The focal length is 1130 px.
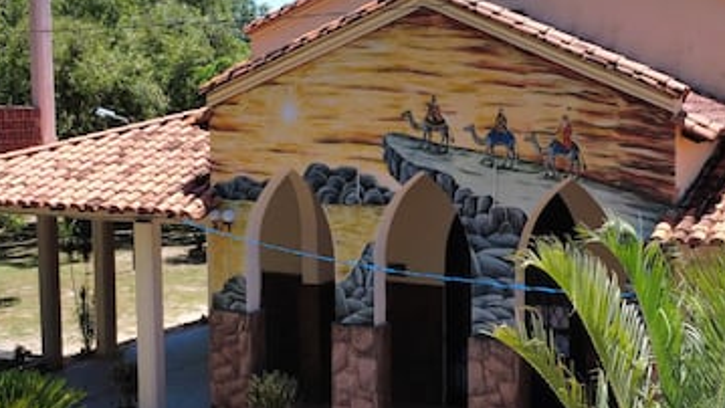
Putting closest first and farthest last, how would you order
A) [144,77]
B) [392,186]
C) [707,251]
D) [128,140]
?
[707,251]
[392,186]
[128,140]
[144,77]

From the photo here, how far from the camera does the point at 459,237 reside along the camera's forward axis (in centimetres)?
1836

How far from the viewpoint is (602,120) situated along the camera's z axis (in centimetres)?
1320

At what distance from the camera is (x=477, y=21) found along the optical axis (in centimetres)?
1373

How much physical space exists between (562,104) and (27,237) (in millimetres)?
35030

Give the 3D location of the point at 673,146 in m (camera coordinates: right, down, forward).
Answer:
(3.60, -0.67, 12.82)

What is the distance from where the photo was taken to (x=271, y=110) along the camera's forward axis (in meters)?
15.6

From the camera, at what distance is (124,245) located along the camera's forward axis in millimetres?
43221

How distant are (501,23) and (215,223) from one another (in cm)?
518

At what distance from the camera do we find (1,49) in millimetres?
40897

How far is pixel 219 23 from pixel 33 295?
20.7 metres

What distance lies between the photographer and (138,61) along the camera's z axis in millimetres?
39295

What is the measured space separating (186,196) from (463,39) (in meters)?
4.81

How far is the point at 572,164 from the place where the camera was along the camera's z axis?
1343 cm

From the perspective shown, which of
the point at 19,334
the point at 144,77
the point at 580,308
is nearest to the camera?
the point at 580,308

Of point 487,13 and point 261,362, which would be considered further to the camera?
point 261,362

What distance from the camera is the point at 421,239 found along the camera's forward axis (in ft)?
60.8

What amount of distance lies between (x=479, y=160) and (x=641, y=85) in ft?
7.52

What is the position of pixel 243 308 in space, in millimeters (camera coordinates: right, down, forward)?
(-1642, 1456, 16356)

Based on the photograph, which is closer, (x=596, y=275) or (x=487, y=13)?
(x=596, y=275)

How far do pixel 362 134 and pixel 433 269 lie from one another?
4.28 meters

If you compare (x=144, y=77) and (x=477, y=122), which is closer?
(x=477, y=122)

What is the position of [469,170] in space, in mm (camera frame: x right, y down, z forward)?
(1332, -415, 14081)
